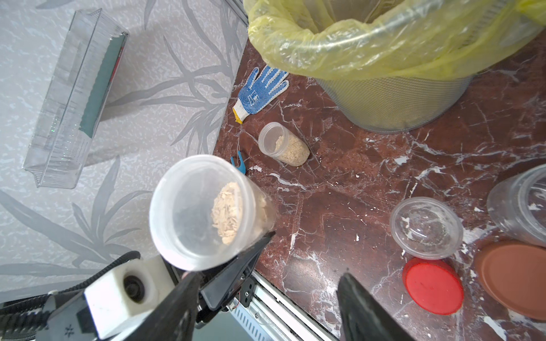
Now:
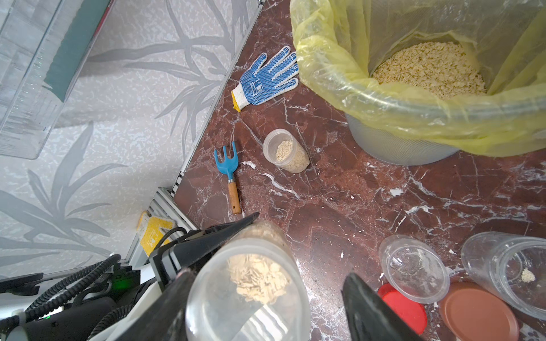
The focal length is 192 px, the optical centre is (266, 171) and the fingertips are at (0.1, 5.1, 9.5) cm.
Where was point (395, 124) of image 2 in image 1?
[337, 63]
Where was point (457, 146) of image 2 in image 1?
[418, 76]
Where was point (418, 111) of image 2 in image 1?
[346, 41]
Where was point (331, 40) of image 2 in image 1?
[277, 16]
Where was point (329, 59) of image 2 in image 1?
[273, 29]
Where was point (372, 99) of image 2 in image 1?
[308, 47]
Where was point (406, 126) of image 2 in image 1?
[345, 61]
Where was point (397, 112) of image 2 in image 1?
[330, 50]
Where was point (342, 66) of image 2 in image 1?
[283, 30]
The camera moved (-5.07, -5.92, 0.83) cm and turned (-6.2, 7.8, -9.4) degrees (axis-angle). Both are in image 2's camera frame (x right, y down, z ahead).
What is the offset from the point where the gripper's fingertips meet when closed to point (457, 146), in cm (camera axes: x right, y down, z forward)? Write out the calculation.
Match in image 1: (418, 76)
Lens distortion: small
Without the rotation = (418, 76) rotated by (6.2, -7.8, 9.4) degrees = (400, 83)
Shift in y = 83 - 146 = -63 px
Pixels from centre = 83 - 171 = -88 px
Depth = (focal length × move down - pixels from centre × move ahead) / shift = (192 × (-5.92) - (-88) × 0.83) / (-63) = (-1136.64 - (-73.04)) / (-63) = -1063.6 / (-63) = 16.9 cm
Right of the camera = (x - centre x) × depth / focal length = (457 - 266) × 16.9 / 192 = 16.8 cm
Down from the camera = (y - centre y) × depth / focal length = (146 - 171) × 16.9 / 192 = -2.2 cm
Offset = (right, down, depth) - fingertips = (16.8, -2.2, 16.9) - (0.1, 5.1, 9.5) = (16.7, -7.3, 7.4) cm
Between the fingers? no
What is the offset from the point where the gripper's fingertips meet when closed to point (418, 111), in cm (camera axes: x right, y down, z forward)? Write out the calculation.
Match in image 1: (346, 41)
Lens distortion: small
Without the rotation = (346, 41) rotated by (6.2, -7.8, 9.4) degrees = (344, 30)
Shift in y = 30 - 111 = -81 px
Pixels from centre = 30 - 171 = -141 px
Depth = (focal length × move down - pixels from centre × move ahead) / shift = (192 × (-5.92) - (-141) × 0.83) / (-81) = (-1136.64 - (-117.03)) / (-81) = -1019.61 / (-81) = 12.6 cm
Right of the camera ≈ 10.0 cm
Down from the camera ≈ -3.7 cm
Offset = (right, down, depth) - fingertips = (10.0, -3.7, 12.6) - (0.1, 5.1, 9.5) = (9.9, -8.8, 3.1) cm
Between the fingers? no
